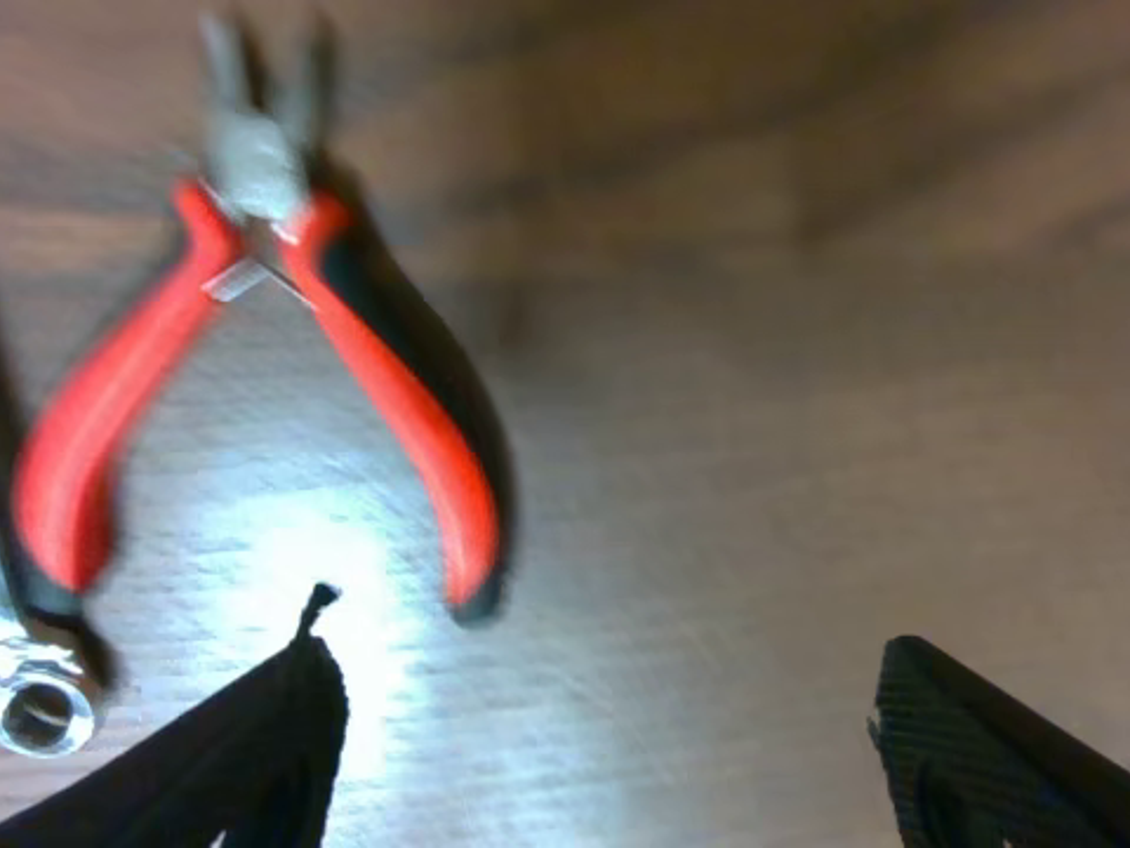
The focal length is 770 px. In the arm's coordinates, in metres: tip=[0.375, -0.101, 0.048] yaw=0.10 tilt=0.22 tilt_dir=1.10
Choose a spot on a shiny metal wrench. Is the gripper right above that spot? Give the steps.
Shiny metal wrench: at (38, 698)
Going straight down, the gripper lands at: (570, 524)
Error right in the picture ≈ -0.104 m
Error up in the picture ≈ -0.032 m
Picture right, in the arm's axes = (cos(yaw), sin(yaw)) = (cos(0.10), sin(0.10)) = (0.995, 0.100)
Picture up, in the arm's axes = (-sin(yaw), cos(yaw)) = (-0.100, 0.995)
Move = error right × picture right + error up × picture up = -0.104 × (0.995, 0.100) + (-0.032) × (-0.100, 0.995) = (-0.100, -0.042) m
Target = tip + move = (0.375, -0.101) + (-0.100, -0.042) = (0.275, -0.143) m
Length of the move = √((-0.100)² + (-0.042)²) = 0.108 m
Lined up (within 0.02 m)? 0.108 ≥ 0.02, so no
